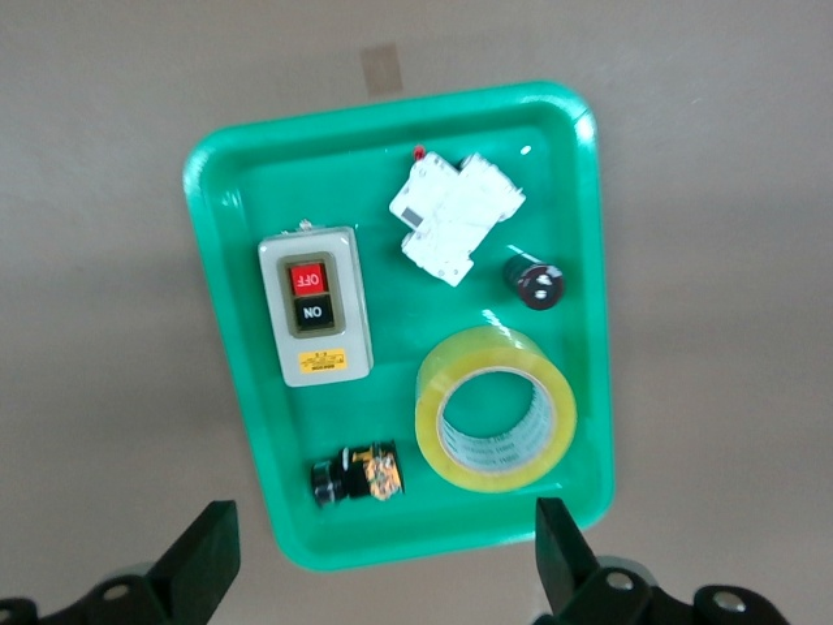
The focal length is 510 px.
The tape is the target; the vertical direction the green tray located at (326, 168) needs to travel in the image is down.
If the robot picked up the green tray located at (326, 168), it would carry it to the tape by moving it to the right in the frame.
